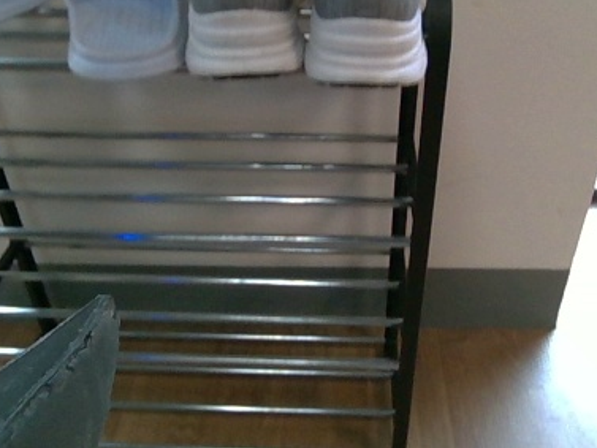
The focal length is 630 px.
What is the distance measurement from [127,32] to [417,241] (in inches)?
11.22

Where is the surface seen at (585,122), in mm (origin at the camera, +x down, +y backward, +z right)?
(-110, -666, 313)

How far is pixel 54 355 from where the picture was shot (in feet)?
0.279

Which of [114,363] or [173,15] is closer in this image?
[114,363]

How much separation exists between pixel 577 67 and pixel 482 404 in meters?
0.453

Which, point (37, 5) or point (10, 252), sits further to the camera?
point (10, 252)

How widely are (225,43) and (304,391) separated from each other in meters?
0.526

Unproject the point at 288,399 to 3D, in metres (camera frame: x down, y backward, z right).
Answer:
(0.227, -0.839, -0.011)

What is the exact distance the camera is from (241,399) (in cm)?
84.2

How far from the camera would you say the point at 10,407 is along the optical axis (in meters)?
0.076

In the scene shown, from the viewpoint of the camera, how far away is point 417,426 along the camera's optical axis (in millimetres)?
813

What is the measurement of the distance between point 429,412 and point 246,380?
9.65 inches

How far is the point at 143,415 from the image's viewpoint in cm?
83.7

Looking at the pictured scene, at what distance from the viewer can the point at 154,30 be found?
18.64 inches

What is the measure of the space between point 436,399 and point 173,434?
34.1cm

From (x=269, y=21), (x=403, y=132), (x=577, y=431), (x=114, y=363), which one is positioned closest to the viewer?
(x=114, y=363)

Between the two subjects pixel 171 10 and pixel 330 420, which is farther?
pixel 330 420

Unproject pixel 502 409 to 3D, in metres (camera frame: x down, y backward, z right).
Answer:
(0.242, -0.830, 0.268)

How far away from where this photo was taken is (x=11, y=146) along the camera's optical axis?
0.720 m

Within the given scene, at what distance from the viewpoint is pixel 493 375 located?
0.871 metres

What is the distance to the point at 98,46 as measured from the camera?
490 mm

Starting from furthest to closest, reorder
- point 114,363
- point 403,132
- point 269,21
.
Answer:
point 403,132 > point 269,21 > point 114,363

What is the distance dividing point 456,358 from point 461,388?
52mm
